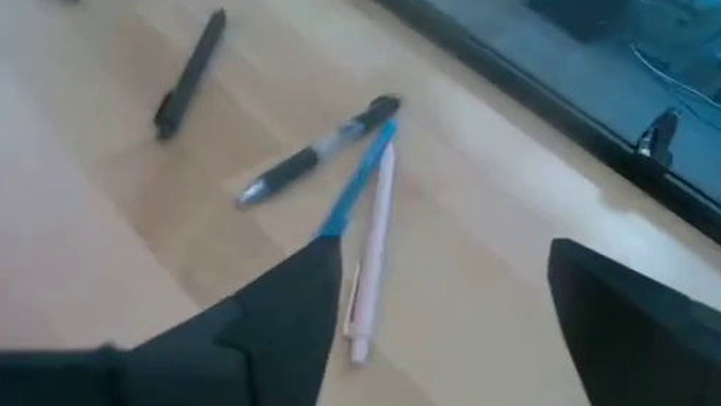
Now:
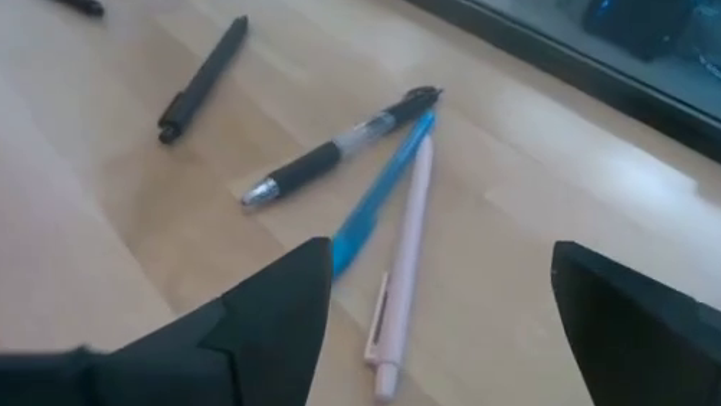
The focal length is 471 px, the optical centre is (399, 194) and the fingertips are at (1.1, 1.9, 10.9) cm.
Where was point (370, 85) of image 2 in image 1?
[338, 87]
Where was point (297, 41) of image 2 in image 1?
[270, 37]
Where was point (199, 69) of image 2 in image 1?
[185, 68]
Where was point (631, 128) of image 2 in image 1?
[554, 139]
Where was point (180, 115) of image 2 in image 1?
[173, 115]
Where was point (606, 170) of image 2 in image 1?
[532, 176]
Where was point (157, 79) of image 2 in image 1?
[141, 69]
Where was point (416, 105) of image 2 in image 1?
[381, 113]
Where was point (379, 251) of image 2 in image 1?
[352, 244]
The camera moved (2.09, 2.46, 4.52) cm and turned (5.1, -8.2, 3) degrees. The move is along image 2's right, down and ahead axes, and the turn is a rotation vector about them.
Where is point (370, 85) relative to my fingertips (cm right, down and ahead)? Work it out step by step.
Same point in image 1: (338, 87)
Lens distortion: small
With the camera's turn undone = (338, 87) rotated by (-5.1, 8.2, -3) degrees = (402, 133)
Shift in y = 133 - 85 = 48 px
Pixels from centre = 133 - 194 = -61 px
Depth = (focal length · move down - pixels from centre · move ahead) / shift = (471 · 2.46 - (-61) · 4.52) / 48 = (1158.66 - (-275.72)) / 48 = 1434.38 / 48 = 29.9 cm
Right of the camera = (x - centre x) · depth / focal length = (370 - 399) · 29.9 / 471 = -1.8 cm
Down from the camera = (y - centre y) · depth / focal length = (85 - 194) · 29.9 / 471 = -6.9 cm
Offset = (right, down, depth) - fingertips = (-1.8, -6.9, 29.9) - (1.1, 1.9, 10.9) = (-2.9, -8.8, 19.0) cm
Between the fingers? no
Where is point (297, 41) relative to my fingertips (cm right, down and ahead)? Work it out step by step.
Same point in image 1: (270, 37)
Lens distortion: small
With the camera's turn undone = (270, 37) rotated by (-5.1, 8.2, -3) degrees = (336, 91)
Shift in y = 91 - 41 = 50 px
Pixels from centre = 91 - 194 = -103 px
Depth = (focal length · move down - pixels from centre · move ahead) / shift = (471 · 2.46 - (-103) · 4.52) / 50 = (1158.66 - (-465.56)) / 50 = 1624.22 / 50 = 32.5 cm
Right of the camera = (x - centre x) · depth / focal length = (297 - 399) · 32.5 / 471 = -7.0 cm
Down from the camera = (y - centre y) · depth / focal length = (41 - 194) · 32.5 / 471 = -10.6 cm
Offset = (right, down, depth) - fingertips = (-7.0, -10.6, 32.5) - (1.1, 1.9, 10.9) = (-8.1, -12.5, 21.6) cm
Between the fingers? no
